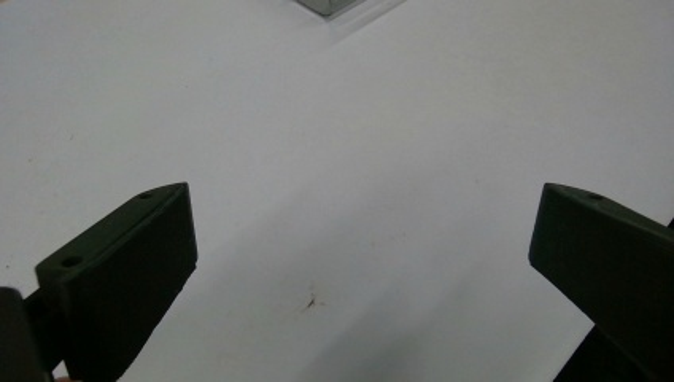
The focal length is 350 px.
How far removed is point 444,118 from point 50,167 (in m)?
0.242

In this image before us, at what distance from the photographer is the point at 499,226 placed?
16.7 centimetres

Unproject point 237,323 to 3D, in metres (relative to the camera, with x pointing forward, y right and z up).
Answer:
(0.154, -0.045, -0.059)

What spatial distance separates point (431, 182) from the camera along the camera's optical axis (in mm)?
183

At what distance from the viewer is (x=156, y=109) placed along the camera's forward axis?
230mm

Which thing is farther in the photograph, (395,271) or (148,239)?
(395,271)

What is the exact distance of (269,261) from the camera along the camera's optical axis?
16.8 cm

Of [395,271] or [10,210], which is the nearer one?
[395,271]

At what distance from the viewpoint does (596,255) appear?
75mm

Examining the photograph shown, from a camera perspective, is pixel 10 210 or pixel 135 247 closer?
pixel 135 247

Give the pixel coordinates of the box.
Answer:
[337,5]

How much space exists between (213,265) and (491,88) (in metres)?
0.191

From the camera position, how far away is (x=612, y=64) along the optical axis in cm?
21.3

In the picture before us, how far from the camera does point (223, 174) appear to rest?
0.198 metres

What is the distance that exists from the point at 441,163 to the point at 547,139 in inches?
2.41

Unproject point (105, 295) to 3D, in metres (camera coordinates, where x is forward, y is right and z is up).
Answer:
(0.062, -0.042, -0.019)

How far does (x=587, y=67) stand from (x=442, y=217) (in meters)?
0.144

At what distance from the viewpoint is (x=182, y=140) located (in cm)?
21.3
